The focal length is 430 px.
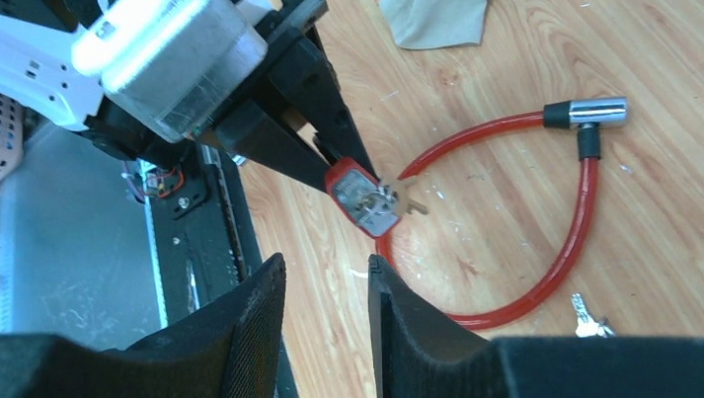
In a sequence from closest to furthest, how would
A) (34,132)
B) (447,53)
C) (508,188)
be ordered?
(508,188)
(447,53)
(34,132)

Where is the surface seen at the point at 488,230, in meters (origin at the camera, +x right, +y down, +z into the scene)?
(0.121, 0.028, 0.378)

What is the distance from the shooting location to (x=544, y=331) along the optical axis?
1.097 feet

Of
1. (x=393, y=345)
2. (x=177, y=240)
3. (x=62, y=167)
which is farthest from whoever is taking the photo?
(x=62, y=167)

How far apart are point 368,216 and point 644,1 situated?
0.363 meters

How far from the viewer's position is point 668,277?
1.011ft

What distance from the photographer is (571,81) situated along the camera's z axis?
383mm

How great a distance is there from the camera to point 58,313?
631mm

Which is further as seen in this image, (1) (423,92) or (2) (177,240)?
(2) (177,240)

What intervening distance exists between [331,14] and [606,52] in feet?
1.062

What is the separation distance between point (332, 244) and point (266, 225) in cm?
9.5

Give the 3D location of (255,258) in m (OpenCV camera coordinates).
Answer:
(-0.114, 0.070, 0.500)

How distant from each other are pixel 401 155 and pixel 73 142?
640 mm

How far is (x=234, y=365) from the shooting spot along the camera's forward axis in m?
0.080

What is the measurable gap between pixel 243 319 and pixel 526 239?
322 mm

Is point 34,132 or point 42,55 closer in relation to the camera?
point 42,55

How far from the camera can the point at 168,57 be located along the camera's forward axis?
0.360 feet

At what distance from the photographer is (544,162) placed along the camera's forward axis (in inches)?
14.67

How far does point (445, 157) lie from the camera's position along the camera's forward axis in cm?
41.8

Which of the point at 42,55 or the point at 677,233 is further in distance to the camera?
the point at 42,55

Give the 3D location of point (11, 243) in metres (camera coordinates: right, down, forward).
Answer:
(-0.623, 0.081, 0.758)

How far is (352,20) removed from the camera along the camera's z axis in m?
0.530

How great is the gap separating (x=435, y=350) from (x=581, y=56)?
0.400 m
